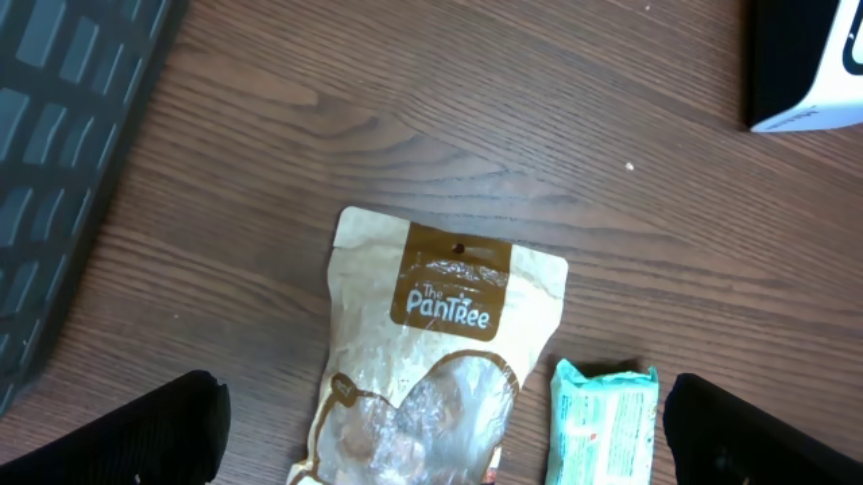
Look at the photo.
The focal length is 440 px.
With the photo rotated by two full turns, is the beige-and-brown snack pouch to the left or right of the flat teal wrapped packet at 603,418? left
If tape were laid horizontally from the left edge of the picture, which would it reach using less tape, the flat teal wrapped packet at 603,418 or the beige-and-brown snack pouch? the beige-and-brown snack pouch
